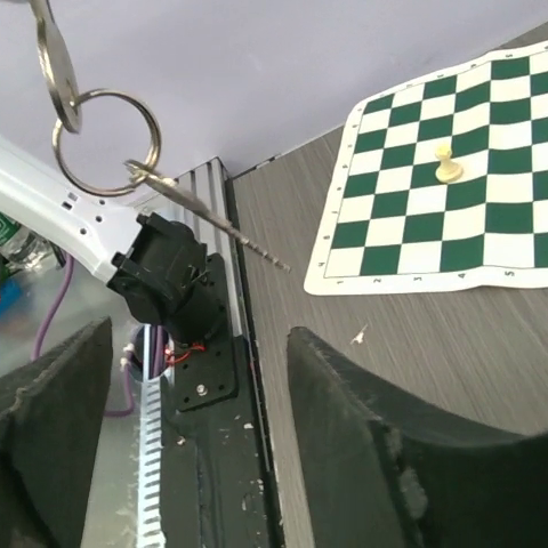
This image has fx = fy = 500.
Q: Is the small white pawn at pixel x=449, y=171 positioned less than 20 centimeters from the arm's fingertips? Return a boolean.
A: false
